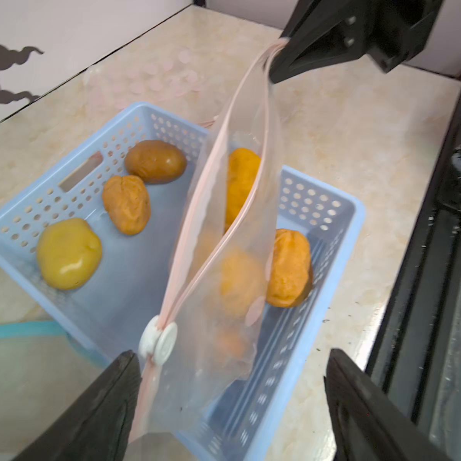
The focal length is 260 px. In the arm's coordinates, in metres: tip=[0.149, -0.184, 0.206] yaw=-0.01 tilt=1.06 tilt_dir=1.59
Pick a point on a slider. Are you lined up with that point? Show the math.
Slider: at (158, 348)
Going straight down, the gripper lands at: (238, 391)
Gap right in the image ≈ -0.028 m
Gap up in the image ≈ 0.007 m
Image right, in the arm's axes = (cos(yaw), sin(yaw)) = (cos(-0.01), sin(-0.01)) = (1.000, -0.010)
Image up, in the arm's axes = (-sin(yaw), cos(yaw)) = (0.010, 1.000)
Move = gap right * image right + gap up * image up = -0.028 * (1.000, -0.010) + 0.007 * (0.010, 1.000) = (-0.028, 0.007) m
Goal = tip + move = (0.149, -0.184) + (-0.028, 0.007) = (0.121, -0.177) m
Distance to move = sqrt((-0.028)^2 + 0.007^2) = 0.029 m
Lined up (within 0.02 m)? 0.029 >= 0.02, so no
